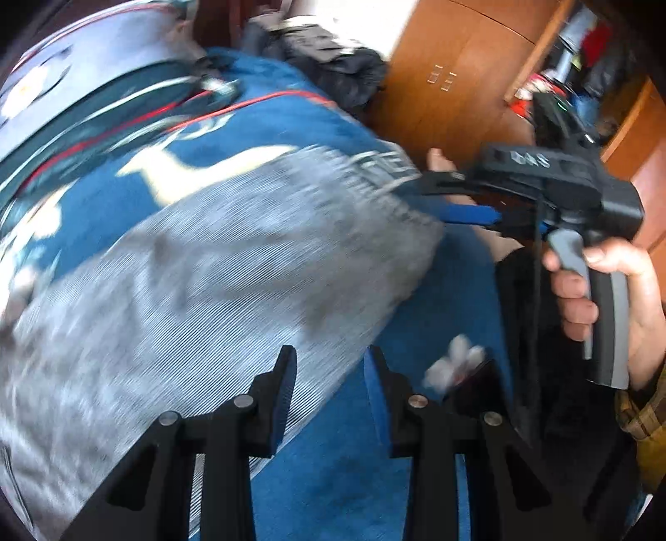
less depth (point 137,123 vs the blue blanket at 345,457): The blue blanket at 345,457.
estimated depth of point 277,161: 8 inches.
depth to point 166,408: 4 inches.
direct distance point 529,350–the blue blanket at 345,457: 9 inches.
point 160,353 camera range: 5 inches.
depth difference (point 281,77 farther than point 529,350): 6 inches.
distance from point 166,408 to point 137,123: 12 inches.
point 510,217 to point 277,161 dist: 8 inches.
